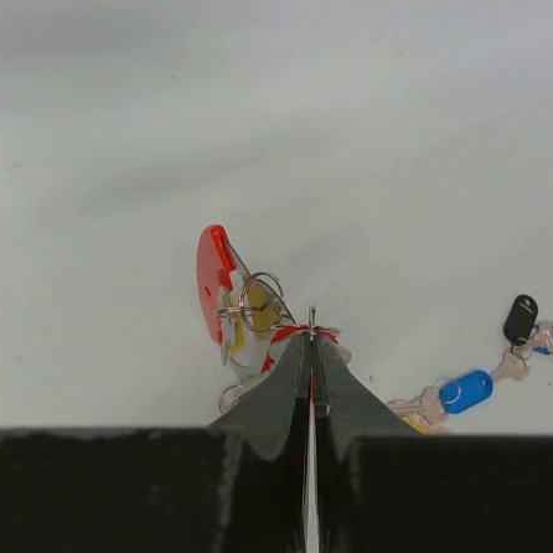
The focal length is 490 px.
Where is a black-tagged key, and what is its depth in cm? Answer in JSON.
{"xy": [523, 314], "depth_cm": 39.2}
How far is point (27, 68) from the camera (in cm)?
31.1
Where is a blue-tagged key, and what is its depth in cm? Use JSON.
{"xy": [468, 391], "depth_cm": 35.3}
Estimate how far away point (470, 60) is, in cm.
45.9
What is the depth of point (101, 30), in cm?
33.6
